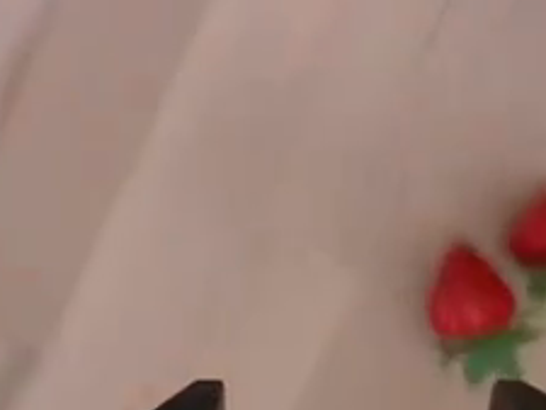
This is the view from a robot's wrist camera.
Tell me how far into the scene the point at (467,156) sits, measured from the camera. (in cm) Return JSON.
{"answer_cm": 29.0}
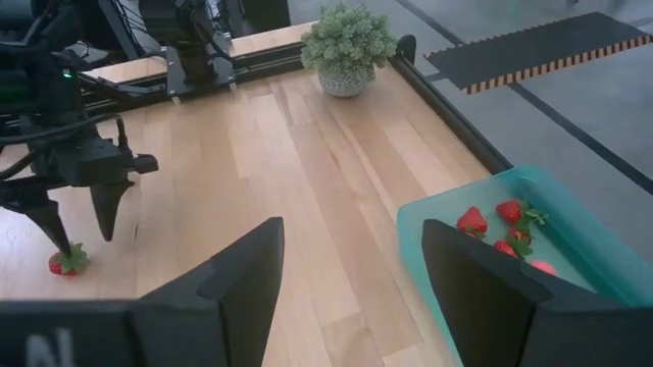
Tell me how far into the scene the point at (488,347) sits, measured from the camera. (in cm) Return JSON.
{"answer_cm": 7.3}
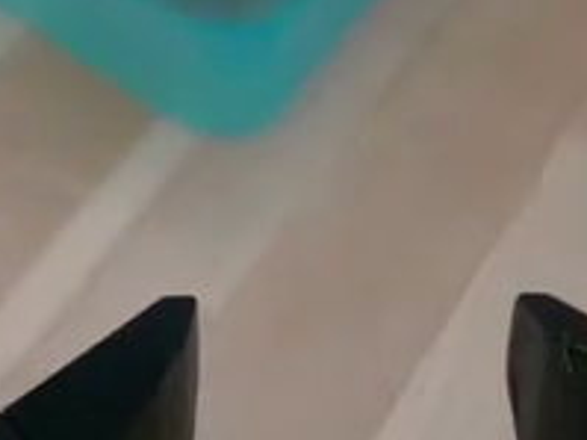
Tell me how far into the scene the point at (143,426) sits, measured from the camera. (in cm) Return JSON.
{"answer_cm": 8.1}
